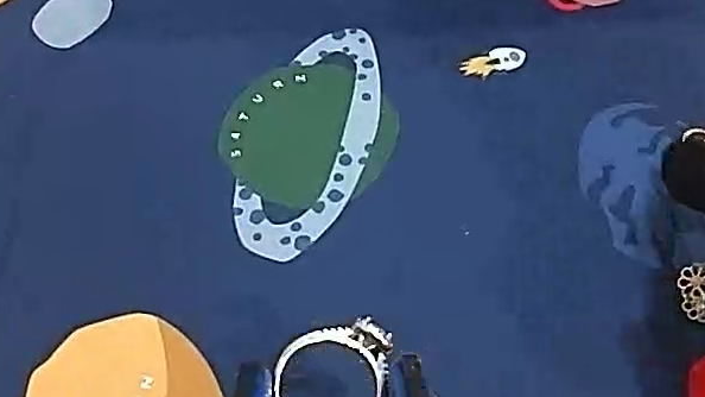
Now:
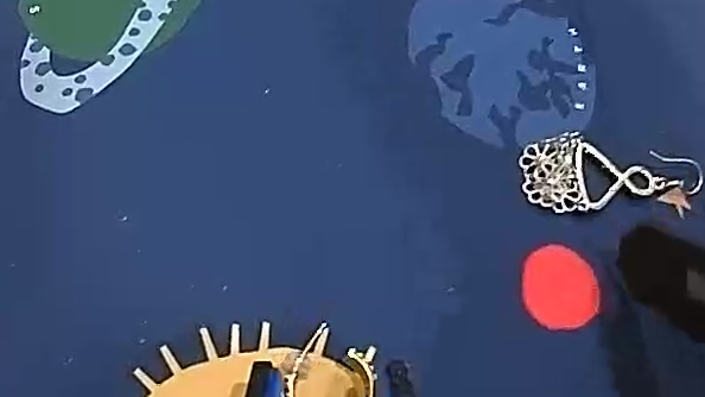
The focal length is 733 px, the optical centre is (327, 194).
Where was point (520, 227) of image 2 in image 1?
[683, 342]
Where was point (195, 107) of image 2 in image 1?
[406, 252]
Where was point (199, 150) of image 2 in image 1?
[417, 293]
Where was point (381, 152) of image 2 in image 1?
[569, 285]
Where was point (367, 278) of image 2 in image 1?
out of view
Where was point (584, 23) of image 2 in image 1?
out of view
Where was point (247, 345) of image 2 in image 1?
out of view
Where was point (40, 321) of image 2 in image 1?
out of view
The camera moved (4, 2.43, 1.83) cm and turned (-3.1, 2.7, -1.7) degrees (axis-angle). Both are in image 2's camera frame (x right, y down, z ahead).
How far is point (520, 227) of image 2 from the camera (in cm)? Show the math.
Same point in image 1: (683, 342)
Lens distortion: too large to triangulate
Estimated depth ≈ 16.0 cm
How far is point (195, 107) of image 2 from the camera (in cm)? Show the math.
Same point in image 1: (406, 252)
Lens distortion: small
Corrected for the turn = (406, 252) rotated by (3.1, -2.7, 1.7) degrees = (370, 214)
Parallax in x = 370 - 195 = 175 px
Pixels from centre = 370 - 327 = 43 px
Depth = (focal length * move right - pixels from centre * move ahead) / parallax = (733 * 4 - 43 * 1.83) / 175 = (2932 - 78.69) / 175 = 2853.31 / 175 = 16.3 cm
